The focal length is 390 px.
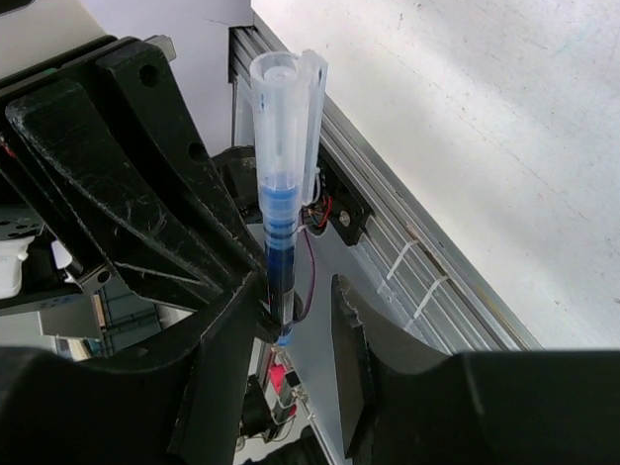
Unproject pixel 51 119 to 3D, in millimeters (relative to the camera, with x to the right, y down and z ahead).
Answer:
(-82, -36, 122)

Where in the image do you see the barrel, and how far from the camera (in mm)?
[279,243], 113 mm

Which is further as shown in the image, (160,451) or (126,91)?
(126,91)

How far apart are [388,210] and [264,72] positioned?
34.4 centimetres

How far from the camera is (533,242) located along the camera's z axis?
0.265m

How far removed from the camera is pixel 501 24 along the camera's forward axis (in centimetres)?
24.8

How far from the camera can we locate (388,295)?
437mm

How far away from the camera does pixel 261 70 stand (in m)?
0.078

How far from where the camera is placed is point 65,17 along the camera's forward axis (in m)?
0.139

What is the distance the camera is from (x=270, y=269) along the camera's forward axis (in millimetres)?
128

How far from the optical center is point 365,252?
45.9cm

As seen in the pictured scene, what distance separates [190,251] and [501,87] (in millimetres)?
231

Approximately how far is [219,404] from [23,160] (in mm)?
110

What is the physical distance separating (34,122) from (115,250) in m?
0.064

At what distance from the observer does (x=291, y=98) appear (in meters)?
0.075

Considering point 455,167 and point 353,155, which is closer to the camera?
point 455,167

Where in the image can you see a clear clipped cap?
(285, 95)

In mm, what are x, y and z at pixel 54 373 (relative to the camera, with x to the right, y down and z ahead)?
(-25, 14, 37)

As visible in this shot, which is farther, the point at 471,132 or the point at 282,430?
the point at 282,430
